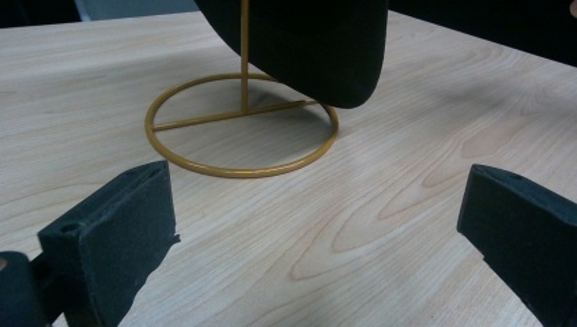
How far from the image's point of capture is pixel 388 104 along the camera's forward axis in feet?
0.968

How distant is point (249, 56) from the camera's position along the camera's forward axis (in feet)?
0.790

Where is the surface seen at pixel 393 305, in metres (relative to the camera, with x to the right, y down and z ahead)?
(0.050, 0.067, 0.139)

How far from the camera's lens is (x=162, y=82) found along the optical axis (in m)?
0.294

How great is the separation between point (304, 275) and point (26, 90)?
29.6 centimetres

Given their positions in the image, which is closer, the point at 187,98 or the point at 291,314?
the point at 291,314

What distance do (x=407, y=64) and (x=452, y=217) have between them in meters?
0.266

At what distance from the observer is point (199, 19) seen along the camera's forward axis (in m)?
0.466

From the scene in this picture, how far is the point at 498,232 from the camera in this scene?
0.070 meters

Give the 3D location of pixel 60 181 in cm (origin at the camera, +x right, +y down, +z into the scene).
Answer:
(-14.2, 1.1, 18.2)

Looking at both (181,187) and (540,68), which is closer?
(181,187)

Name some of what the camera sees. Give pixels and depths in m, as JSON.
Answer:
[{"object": "cap", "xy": [306, 41], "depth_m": 0.184}]

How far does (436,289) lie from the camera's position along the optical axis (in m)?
0.146

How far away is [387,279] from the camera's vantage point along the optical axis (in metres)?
0.148

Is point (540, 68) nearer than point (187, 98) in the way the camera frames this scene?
No

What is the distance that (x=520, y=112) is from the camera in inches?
12.02

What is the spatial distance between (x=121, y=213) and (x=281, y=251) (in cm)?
10.3

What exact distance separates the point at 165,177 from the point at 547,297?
0.309ft
